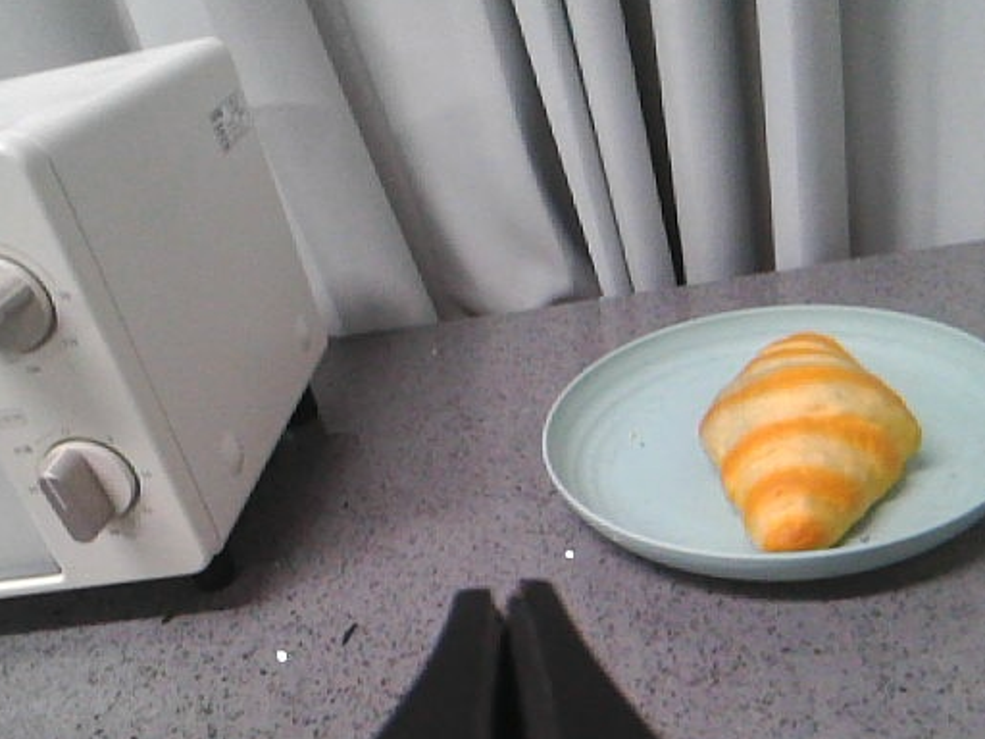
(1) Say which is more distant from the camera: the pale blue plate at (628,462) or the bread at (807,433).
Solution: pale blue plate
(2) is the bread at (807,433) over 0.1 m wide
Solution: no
